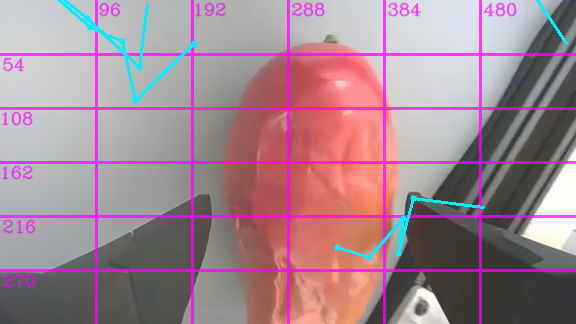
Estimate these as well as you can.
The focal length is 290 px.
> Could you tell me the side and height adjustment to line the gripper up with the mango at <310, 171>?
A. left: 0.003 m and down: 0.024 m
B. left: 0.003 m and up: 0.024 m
B
